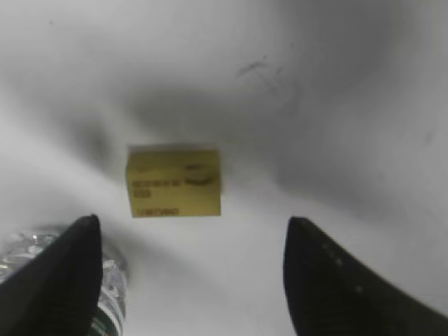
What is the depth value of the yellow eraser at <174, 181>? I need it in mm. Estimated at 140 mm.
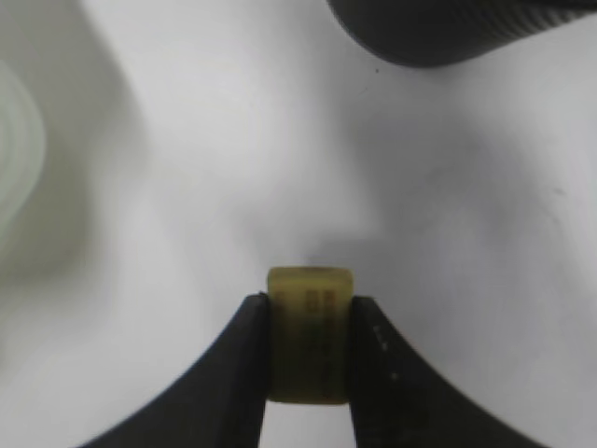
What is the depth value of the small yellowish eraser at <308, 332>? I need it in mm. Estimated at 110 mm.
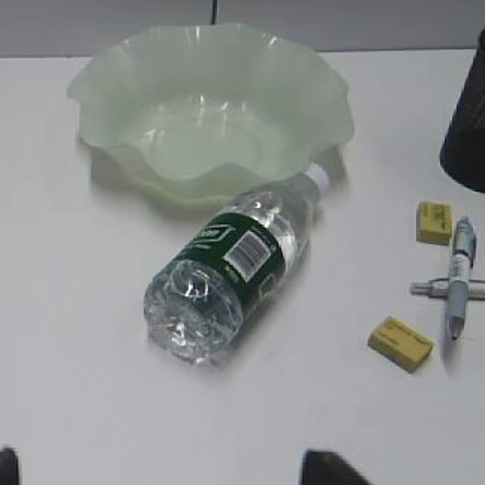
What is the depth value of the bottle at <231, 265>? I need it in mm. Estimated at 421 mm.
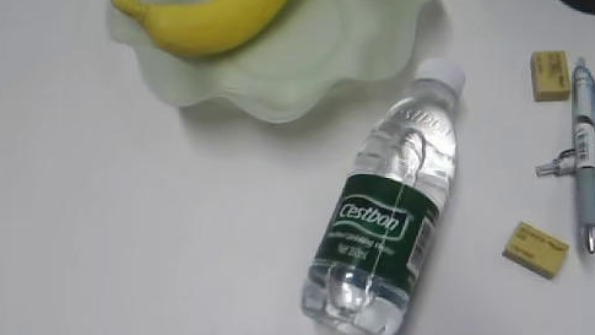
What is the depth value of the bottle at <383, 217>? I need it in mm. Estimated at 324 mm.
